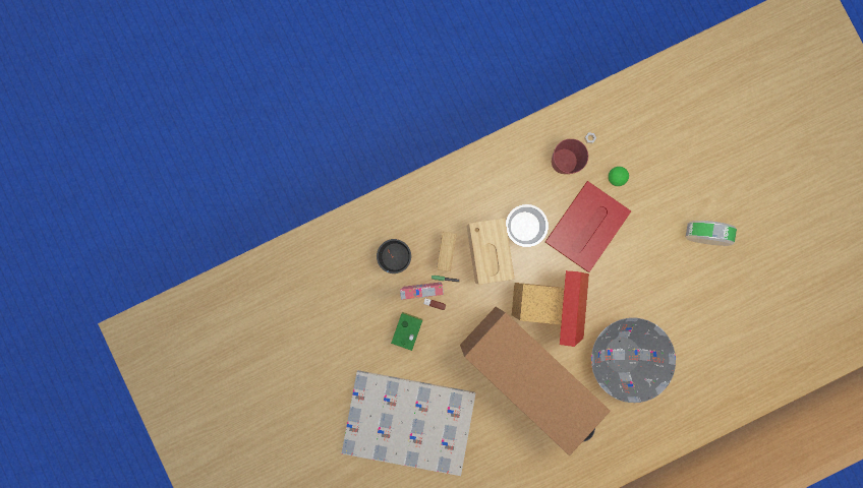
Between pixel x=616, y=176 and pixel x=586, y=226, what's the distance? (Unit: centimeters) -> around 11 centimeters
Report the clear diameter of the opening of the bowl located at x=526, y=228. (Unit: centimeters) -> around 7 centimeters
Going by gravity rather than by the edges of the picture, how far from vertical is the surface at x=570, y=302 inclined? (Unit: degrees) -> around 68 degrees
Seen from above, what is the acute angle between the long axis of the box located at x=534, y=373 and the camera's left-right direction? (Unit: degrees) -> around 43 degrees
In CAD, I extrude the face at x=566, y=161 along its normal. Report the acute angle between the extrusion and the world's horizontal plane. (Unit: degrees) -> around 90 degrees
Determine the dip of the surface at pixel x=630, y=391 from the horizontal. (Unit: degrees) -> around 54 degrees
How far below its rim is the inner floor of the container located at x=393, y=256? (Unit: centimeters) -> around 4 centimeters
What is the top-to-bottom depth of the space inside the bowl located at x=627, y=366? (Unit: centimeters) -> around 6 centimeters
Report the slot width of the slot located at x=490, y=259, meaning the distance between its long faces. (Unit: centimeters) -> around 3 centimeters
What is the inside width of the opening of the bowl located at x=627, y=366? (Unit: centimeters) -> around 16 centimeters
